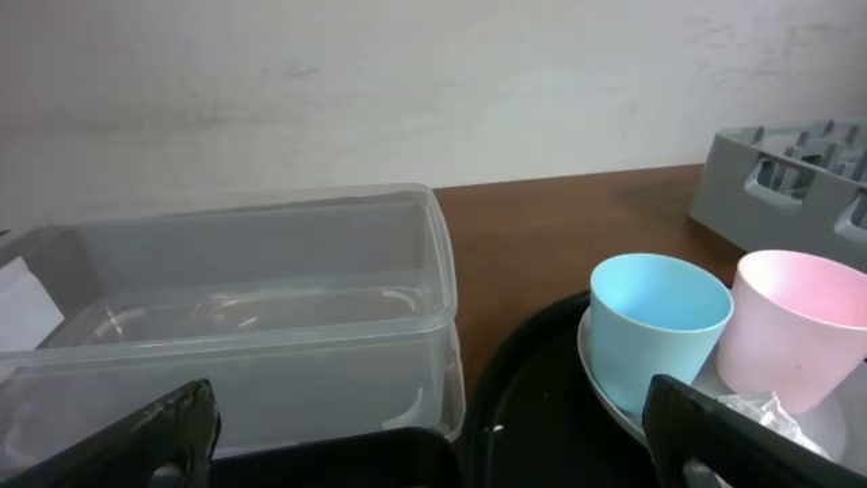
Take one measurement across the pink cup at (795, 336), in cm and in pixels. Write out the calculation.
Actual size ≈ 9.4 cm
Edge pixels: (780, 398), (815, 256)
Size in the image = √((815 − 780)² + (398 − 256)²) = 146 px
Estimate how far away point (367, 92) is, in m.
0.557
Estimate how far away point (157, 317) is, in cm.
38.8
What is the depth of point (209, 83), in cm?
51.8
